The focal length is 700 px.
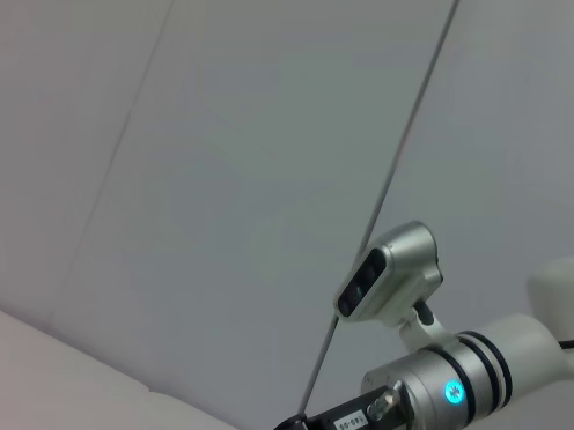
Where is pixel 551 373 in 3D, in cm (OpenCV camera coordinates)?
(19.4, 11.7, 52.2)

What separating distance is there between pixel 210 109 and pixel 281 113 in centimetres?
10.5

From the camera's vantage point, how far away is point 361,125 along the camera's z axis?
0.88m

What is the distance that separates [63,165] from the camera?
1025 millimetres

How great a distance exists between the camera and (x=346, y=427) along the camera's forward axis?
1.517 feet

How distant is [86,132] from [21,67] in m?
0.16

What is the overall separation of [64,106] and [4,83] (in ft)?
0.39

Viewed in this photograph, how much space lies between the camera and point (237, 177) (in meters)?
0.93

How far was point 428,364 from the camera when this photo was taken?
50.0cm

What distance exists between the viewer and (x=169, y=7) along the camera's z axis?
39.70 inches

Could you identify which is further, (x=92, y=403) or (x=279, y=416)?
(x=279, y=416)

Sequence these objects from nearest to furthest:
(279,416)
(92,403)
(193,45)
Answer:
(92,403) < (279,416) < (193,45)

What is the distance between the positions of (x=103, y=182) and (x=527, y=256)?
0.57 meters

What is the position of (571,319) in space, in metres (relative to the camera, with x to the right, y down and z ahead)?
(0.214, 0.079, 0.538)

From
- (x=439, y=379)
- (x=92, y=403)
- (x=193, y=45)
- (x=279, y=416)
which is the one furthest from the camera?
(x=193, y=45)

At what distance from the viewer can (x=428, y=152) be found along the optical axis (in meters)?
0.85

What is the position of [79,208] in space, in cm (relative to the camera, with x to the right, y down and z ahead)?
(-29.6, -0.9, 100.4)

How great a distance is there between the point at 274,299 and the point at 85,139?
0.38m

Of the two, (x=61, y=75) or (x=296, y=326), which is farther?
(x=61, y=75)

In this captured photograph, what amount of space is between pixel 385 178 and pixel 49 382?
450 millimetres

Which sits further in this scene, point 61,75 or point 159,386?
point 61,75

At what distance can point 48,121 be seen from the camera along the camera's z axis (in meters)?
1.05

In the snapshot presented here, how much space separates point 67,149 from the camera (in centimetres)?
102.7
